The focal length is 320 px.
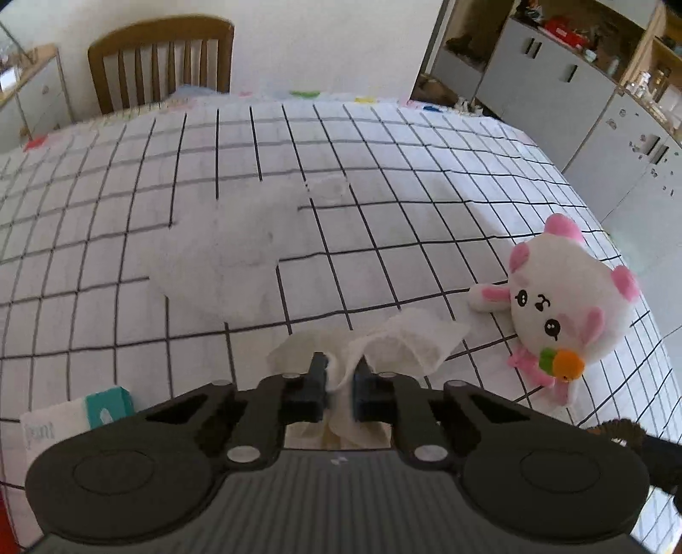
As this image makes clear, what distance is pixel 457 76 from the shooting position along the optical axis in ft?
7.112

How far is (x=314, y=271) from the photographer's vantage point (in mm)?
220

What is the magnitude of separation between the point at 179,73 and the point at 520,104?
2130 millimetres

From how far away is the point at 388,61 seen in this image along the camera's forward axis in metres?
0.967

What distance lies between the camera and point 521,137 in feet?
1.449

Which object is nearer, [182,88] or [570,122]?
[182,88]

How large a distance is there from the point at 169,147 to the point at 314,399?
293mm

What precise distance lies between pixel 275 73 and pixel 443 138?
2.691 feet

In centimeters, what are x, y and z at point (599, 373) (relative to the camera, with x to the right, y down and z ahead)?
(24.3, 8.4, 21.4)

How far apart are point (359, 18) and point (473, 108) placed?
1.745 m

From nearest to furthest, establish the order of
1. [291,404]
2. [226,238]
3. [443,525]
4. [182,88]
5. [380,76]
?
[443,525]
[291,404]
[226,238]
[182,88]
[380,76]

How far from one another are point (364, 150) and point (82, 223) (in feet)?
0.921

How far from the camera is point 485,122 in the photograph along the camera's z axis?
0.432 metres

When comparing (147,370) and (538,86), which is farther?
(538,86)

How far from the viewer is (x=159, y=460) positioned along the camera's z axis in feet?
0.167

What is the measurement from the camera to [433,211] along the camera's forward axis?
0.279 meters

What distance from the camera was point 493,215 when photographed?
0.972ft

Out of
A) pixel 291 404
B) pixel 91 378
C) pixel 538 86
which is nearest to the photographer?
pixel 291 404

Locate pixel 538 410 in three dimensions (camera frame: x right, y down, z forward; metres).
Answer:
(0.149, 0.094, 0.189)

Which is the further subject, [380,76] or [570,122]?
[570,122]

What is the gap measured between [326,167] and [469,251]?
0.492 feet

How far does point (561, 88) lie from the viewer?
4.476ft

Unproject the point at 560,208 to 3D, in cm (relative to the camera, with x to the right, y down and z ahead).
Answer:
(30.1, -10.2, 34.6)
